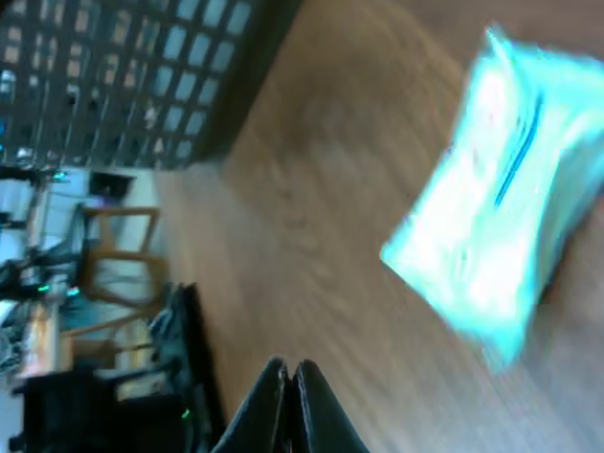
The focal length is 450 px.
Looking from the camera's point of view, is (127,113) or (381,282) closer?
(381,282)

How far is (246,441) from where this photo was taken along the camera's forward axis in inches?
2.43

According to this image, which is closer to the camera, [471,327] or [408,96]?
[471,327]

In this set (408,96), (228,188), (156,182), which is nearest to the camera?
(408,96)

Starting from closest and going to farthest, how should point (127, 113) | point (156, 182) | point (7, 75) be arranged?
1. point (7, 75)
2. point (127, 113)
3. point (156, 182)

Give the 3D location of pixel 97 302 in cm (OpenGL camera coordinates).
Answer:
(-85.7, -31.7, -186.3)

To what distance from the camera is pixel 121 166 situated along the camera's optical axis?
42.7cm

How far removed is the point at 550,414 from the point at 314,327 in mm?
165

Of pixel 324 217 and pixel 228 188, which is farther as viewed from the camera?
pixel 228 188

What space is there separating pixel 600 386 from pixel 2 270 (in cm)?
188.4

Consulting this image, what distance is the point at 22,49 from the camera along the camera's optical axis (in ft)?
1.018

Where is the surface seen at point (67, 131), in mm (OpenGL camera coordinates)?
(-199, 81, -373)

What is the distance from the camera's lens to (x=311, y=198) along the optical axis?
34.3 cm

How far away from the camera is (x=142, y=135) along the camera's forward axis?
41.5 centimetres

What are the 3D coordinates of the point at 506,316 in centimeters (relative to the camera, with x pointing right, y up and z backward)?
(8.6, -3.8, -19.3)

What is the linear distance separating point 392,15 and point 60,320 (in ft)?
5.969

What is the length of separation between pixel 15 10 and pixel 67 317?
172.8cm

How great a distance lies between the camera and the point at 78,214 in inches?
77.46

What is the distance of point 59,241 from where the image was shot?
2157 millimetres

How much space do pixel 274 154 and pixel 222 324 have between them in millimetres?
177

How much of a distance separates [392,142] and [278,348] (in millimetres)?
185

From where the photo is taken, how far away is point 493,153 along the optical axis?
0.655 feet

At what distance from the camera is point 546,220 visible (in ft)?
0.603
